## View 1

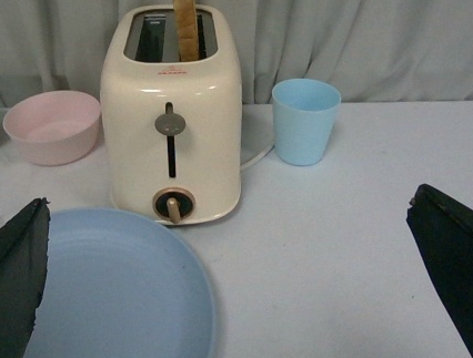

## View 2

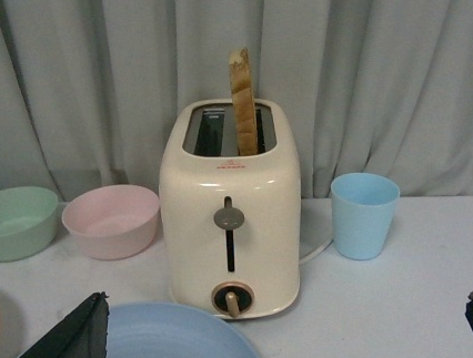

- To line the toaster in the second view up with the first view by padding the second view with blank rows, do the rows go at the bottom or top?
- Bottom.
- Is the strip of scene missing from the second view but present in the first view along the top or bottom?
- Bottom.
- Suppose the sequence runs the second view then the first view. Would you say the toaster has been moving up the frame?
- Yes.
